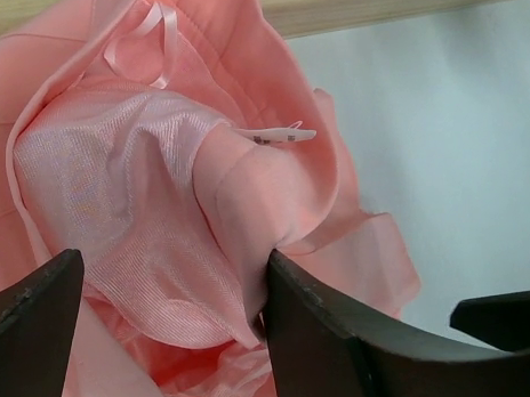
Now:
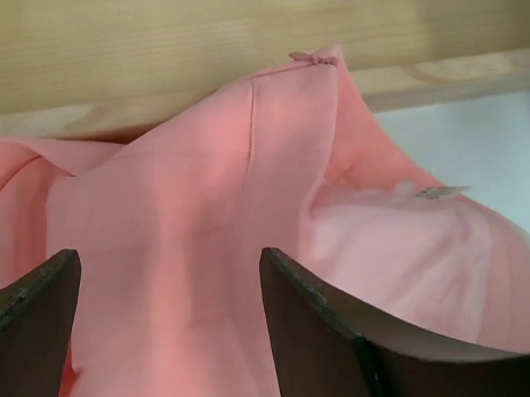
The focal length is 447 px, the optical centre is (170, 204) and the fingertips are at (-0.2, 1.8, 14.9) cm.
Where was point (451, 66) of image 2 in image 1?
out of view
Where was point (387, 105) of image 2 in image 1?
[298, 27]
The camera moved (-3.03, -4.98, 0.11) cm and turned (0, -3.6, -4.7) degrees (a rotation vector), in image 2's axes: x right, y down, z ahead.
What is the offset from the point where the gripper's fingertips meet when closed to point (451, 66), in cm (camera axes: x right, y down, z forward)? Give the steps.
In image 1: out of view, so can't triangulate
Depth ~ 28.4 cm
Right of the camera ~ 18.1 cm
Down from the camera ~ -8.8 cm
From the fingertips = (right, down, depth) - fingertips = (18.1, -8.8, 28.4) - (-0.2, 1.8, 14.9) = (18.3, -10.6, 13.5) cm
Between the fingers? no
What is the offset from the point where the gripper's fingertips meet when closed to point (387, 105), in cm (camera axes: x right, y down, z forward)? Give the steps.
In image 1: (298, 27)
Lens distortion: small
With the camera's turn undone = (298, 27) rotated by (0, 3.6, 4.7) degrees = (343, 36)
Disparity in y = 36 - 105 = -69 px
Pixels from centre = 36 - 204 = -168 px
Depth = (focal length * move down - pixels from centre * move ahead) / disparity = (447 * (-4.98) - (-168) * 0.11) / (-69) = (-2226.06 - (-18.48)) / (-69) = -2207.58 / (-69) = 32.0 cm
Right of the camera ~ 15.7 cm
Down from the camera ~ -7.1 cm
From the fingertips = (right, down, depth) - fingertips = (15.7, -7.1, 32.0) - (-0.2, 1.8, 14.9) = (15.9, -8.9, 17.1) cm
Between the fingers? no
